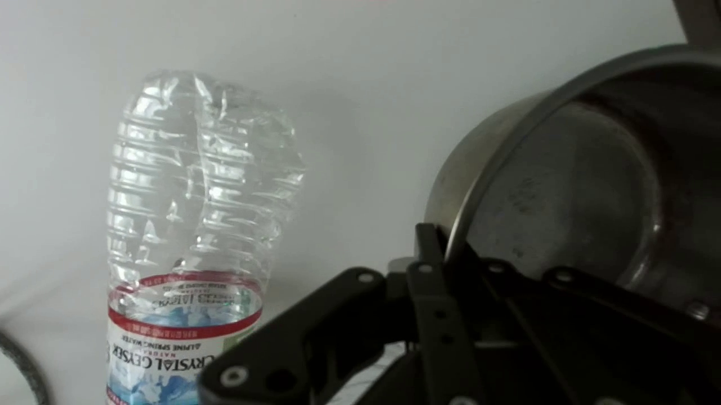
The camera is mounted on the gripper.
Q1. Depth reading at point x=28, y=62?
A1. Roughly 7.5 inches.

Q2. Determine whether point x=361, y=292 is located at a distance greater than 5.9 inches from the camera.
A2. no

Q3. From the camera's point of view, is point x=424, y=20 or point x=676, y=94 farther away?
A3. Point x=424, y=20 is further.

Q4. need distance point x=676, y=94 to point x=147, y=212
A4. 8.8 inches

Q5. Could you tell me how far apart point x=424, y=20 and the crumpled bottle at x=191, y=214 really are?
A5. Around 5.7 inches.

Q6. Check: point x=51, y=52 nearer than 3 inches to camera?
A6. no

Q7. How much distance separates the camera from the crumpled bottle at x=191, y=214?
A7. The crumpled bottle at x=191, y=214 sits about 6.8 inches away.

